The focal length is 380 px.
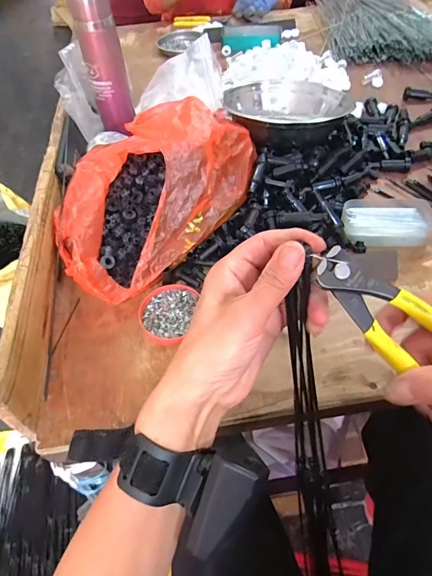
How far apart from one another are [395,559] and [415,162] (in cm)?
61.1

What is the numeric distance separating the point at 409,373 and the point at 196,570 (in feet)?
1.225

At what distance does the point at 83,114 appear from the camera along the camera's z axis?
0.698 m

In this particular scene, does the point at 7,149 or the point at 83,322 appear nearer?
the point at 83,322

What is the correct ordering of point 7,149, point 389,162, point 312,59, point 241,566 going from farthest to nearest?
point 7,149 > point 312,59 > point 389,162 > point 241,566

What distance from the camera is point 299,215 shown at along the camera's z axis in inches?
19.48

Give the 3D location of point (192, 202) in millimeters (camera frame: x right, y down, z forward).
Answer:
(-30, -108, 484)

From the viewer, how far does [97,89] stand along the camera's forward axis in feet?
2.266

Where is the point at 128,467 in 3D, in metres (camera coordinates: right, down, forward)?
(-0.056, 0.114, 0.242)

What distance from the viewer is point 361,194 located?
0.597 meters

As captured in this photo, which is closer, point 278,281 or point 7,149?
point 278,281

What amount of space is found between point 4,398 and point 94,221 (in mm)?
247

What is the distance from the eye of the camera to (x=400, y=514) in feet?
1.578

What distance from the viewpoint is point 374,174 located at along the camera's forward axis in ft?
2.126

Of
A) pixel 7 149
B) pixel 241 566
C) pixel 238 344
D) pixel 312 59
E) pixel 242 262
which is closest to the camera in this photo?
pixel 238 344

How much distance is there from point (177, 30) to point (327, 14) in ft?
1.463

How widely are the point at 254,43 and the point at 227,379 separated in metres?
1.035

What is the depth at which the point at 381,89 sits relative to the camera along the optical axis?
0.865 metres

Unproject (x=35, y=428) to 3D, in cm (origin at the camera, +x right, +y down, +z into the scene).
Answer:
(-19.2, 14.9, 40.4)

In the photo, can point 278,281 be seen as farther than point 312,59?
No

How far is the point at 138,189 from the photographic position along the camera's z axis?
56.4 cm

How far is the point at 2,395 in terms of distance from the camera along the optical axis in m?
0.344

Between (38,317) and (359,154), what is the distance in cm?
55.7
